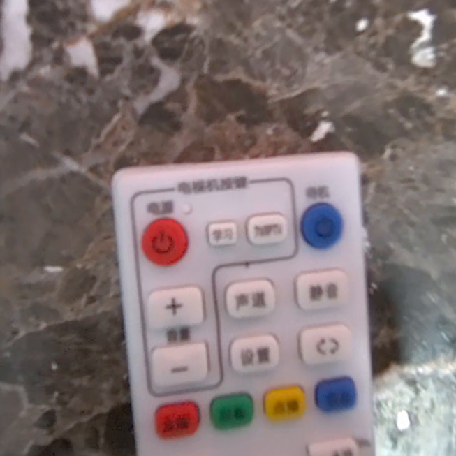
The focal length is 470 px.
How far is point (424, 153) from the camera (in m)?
0.11
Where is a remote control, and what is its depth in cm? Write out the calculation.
Pixel: (242, 239)
Endpoints: (132, 407), (370, 388)
Apparent size = √((370 − 132)² + (407 − 388)²) = 239 px
Real size ≈ 4.9 cm
Depth = focal length × real size / apparent size = 470 × 4.9 / 239 = 9.6 cm
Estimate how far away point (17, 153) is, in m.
0.10
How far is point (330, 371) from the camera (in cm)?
10.0
